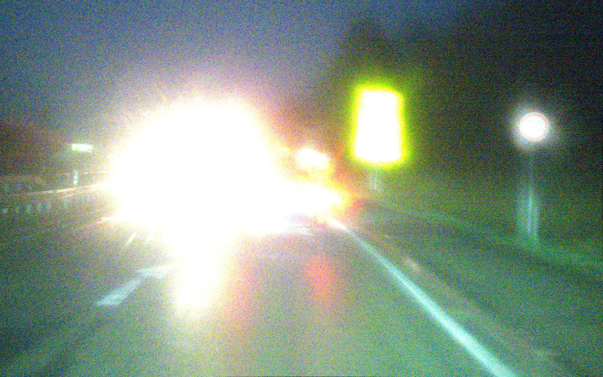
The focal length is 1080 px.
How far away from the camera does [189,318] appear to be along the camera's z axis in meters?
10.4

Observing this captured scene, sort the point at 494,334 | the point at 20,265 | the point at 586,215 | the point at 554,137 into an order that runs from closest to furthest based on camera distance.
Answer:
the point at 494,334 → the point at 20,265 → the point at 554,137 → the point at 586,215

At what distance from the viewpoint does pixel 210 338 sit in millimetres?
9554

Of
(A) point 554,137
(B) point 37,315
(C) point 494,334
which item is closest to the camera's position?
(C) point 494,334

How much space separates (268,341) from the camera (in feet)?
30.5

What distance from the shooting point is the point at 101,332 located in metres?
9.70

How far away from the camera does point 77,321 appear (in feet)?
33.8

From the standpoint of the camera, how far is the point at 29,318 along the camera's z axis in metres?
10.8

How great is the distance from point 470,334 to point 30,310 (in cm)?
457

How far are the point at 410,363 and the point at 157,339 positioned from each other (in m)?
2.39

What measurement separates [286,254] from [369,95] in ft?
124

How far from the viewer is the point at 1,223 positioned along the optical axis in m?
23.1

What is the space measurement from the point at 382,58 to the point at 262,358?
4851cm

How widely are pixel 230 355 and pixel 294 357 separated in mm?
597

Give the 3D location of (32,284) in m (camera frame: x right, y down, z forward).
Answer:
(-3.41, 1.26, 13.74)

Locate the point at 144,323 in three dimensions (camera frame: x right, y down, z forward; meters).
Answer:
(-1.48, 1.31, 10.26)

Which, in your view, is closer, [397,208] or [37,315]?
[37,315]

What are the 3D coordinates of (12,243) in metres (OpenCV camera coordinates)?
(-5.57, 1.14, 20.89)

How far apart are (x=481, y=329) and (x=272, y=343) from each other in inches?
73.1

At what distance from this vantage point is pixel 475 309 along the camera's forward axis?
11.1m

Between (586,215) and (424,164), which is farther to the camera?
(424,164)

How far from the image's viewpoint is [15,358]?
8.46 metres

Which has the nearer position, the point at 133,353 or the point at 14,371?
the point at 14,371
